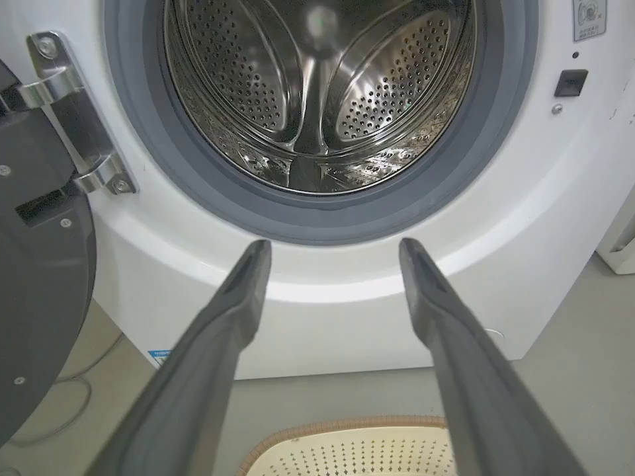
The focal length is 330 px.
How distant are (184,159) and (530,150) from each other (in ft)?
1.075

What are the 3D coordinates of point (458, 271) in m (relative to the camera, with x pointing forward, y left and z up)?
(0.375, -0.166, -0.040)

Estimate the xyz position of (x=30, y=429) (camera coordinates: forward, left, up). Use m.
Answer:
(0.571, 0.493, -0.329)

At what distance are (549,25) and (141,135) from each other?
34.5cm

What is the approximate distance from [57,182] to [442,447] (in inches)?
18.93

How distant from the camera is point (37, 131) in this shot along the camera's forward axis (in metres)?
0.240

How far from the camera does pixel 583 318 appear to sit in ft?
1.982

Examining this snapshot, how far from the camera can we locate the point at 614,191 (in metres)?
0.298

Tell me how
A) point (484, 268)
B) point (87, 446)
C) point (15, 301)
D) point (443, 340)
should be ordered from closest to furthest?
point (443, 340) → point (15, 301) → point (484, 268) → point (87, 446)

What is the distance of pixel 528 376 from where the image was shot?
1.756 feet

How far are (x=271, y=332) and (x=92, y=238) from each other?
247mm

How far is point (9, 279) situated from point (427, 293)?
12.71 inches

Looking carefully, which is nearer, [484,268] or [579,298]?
[484,268]

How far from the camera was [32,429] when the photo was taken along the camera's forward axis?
22.56 inches

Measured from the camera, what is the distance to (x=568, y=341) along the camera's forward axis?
0.574 metres

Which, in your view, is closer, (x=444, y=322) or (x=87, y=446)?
(x=444, y=322)

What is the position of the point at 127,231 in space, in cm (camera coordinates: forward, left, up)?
(34.8, 19.7, 0.6)

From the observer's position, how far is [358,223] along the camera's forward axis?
1.186 feet

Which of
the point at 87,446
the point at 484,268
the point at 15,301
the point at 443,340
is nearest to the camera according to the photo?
the point at 443,340

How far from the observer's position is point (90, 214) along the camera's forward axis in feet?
1.005

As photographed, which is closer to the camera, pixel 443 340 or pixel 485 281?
pixel 443 340

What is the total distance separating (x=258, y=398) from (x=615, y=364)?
63.8cm

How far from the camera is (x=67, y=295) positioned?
298 mm
